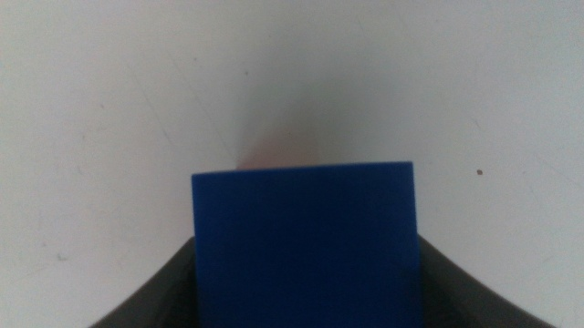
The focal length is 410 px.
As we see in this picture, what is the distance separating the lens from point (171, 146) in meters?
0.228

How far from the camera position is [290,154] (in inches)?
9.10

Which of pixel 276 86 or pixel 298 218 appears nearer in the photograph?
pixel 298 218

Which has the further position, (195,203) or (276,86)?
(276,86)

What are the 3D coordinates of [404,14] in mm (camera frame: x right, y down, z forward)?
(61, -86, 234)

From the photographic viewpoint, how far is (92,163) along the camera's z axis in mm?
226

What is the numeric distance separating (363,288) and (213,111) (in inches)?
6.23

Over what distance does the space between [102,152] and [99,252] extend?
55mm

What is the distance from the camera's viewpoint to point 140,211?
228mm

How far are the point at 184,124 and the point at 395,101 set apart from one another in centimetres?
11.9

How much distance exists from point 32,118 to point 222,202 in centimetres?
18.4

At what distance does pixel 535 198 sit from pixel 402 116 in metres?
0.090

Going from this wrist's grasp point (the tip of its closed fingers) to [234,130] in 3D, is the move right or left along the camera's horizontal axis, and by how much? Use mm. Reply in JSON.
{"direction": "left", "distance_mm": 38}

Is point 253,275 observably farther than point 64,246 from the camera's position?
No

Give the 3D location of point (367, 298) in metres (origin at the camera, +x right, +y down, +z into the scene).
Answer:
(0.016, 0.030, 0.095)

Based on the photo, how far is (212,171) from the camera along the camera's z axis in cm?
22.8

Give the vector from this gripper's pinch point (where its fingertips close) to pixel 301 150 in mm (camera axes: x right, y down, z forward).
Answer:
(-1, -37, 113)

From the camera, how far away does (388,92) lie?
0.234 meters

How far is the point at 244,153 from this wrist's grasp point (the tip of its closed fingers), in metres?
0.121

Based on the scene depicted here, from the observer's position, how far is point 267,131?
9.06 inches

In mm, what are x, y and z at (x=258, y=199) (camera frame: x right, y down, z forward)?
(-9, 8, 95)

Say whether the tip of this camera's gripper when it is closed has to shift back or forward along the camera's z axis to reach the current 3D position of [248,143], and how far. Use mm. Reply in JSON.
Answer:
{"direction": "forward", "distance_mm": 111}

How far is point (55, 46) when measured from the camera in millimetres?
224

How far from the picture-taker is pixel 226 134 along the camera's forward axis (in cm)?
22.9

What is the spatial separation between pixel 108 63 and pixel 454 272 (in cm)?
20.8
